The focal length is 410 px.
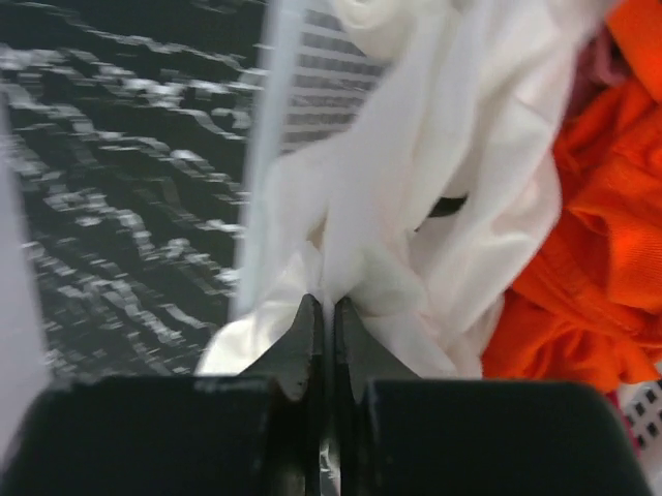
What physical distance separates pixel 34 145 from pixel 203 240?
0.279 meters

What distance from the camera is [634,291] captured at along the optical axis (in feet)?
0.512

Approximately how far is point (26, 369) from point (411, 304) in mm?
756

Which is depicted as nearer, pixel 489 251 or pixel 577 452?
pixel 577 452

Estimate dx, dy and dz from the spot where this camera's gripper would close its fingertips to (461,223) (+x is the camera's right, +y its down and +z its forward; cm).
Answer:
(4.9, -3.0, 0.0)

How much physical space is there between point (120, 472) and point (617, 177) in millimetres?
196

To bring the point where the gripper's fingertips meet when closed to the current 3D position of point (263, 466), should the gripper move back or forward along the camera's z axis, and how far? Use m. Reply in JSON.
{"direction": "back", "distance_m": 0.113}

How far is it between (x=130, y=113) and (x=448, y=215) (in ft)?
1.286

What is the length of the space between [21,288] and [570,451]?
73.7 cm

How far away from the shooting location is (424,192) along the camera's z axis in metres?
0.149

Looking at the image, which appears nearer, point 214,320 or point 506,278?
point 506,278

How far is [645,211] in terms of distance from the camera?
0.157m

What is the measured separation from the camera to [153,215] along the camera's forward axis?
0.461 m

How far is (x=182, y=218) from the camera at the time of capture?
0.442 metres

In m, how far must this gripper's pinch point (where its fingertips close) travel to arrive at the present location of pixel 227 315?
0.345

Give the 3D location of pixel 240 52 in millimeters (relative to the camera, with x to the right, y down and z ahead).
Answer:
(-80, -170, 341)

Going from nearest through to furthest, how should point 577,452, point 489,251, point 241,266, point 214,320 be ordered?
1. point 577,452
2. point 489,251
3. point 241,266
4. point 214,320

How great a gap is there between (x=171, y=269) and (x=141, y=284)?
0.070m

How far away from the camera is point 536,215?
15.3cm

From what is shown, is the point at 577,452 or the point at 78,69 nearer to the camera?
the point at 577,452

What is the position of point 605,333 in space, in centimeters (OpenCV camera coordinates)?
(12.4, 3.7, 18.4)

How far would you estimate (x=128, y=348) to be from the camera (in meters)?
0.587

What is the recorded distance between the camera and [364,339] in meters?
0.101

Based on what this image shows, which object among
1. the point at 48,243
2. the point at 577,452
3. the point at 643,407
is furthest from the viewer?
the point at 48,243

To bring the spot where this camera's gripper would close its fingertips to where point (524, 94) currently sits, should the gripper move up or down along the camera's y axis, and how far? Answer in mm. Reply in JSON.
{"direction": "up", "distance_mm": 79}

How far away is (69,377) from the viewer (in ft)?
2.317

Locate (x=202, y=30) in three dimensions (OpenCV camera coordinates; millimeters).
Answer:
(-116, -193, 349)
